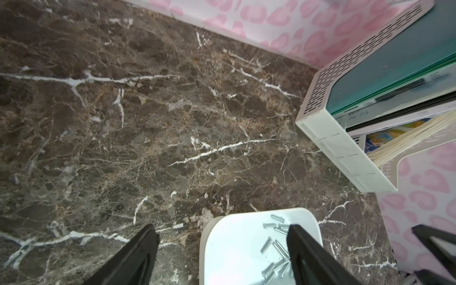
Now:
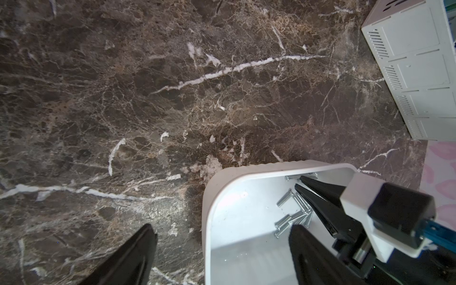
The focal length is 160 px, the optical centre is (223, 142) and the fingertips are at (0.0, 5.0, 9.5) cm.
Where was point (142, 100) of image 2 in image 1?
[161, 170]
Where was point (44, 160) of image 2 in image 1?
[94, 212]
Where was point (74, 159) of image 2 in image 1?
[112, 211]
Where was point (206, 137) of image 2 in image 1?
[201, 194]
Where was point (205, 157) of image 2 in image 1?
[201, 209]
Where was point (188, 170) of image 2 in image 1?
[189, 220]
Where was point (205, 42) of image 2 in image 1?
[200, 136]
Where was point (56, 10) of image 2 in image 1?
[123, 125]
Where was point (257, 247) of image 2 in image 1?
out of view
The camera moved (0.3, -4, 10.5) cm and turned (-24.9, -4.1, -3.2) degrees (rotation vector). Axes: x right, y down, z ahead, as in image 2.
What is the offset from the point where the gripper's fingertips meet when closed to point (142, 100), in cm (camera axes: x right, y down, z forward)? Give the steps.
Match in image 1: (161, 170)
Lens distortion: small
Without the rotation = (161, 170) rotated by (24.9, 4.1, 3.2) degrees = (173, 96)
Shift in x = 173 - 142 = 31 px
Pixels from centre = 173 - 223 = -50 px
Depth = (focal length · move right - pixels from centre · move ahead) / shift = (160 · 0.3 - (-50) · 10.5) / 31 = (48 - (-525)) / 31 = 573 / 31 = 18.5 cm
Right of the camera ≈ -9.3 cm
Down from the camera ≈ -4.5 cm
From the fingertips = (right, down, depth) - fingertips = (-9.3, -4.5, 18.5) - (0.0, 5.0, 9.5) = (-9.3, -9.5, 9.0) cm
Would the fingertips close on that exact spot? no
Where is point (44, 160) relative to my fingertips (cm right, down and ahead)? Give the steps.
Match in image 1: (94, 212)
Lens distortion: small
Without the rotation = (94, 212) rotated by (24.9, 4.1, 3.2) degrees = (119, 131)
Shift in x = 119 - 44 = 75 px
Pixels from centre = 119 - 223 = -104 px
Depth = (focal length · move right - pixels from centre · move ahead) / shift = (160 · 0.3 - (-104) · 10.5) / 75 = (48 - (-1092)) / 75 = 1140 / 75 = 15.2 cm
Right of the camera = (x - centre x) · depth / focal length = (44 - 223) · 15.2 / 160 = -17.0 cm
Down from the camera = (y - centre y) · depth / focal length = (160 - 142) · 15.2 / 160 = 1.7 cm
From the fingertips = (right, down, depth) - fingertips = (-17.0, 1.7, 15.2) - (0.0, 5.0, 9.5) = (-17.0, -3.3, 5.7) cm
Would the fingertips close on that exact spot? no
